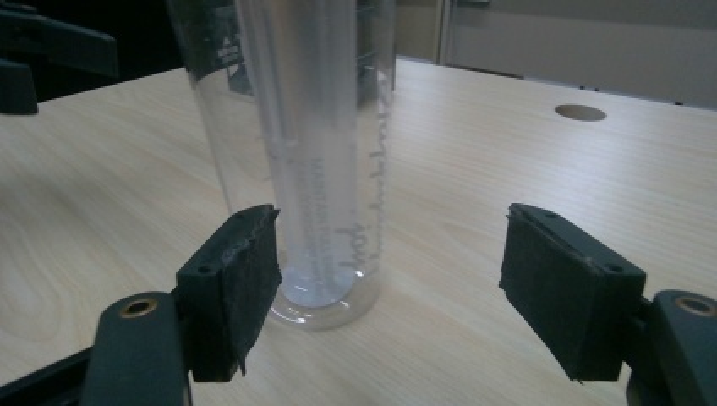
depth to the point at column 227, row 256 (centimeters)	7.1
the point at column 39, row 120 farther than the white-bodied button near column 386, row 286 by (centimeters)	not visible
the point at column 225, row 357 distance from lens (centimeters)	7.0
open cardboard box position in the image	no open cardboard box in this image
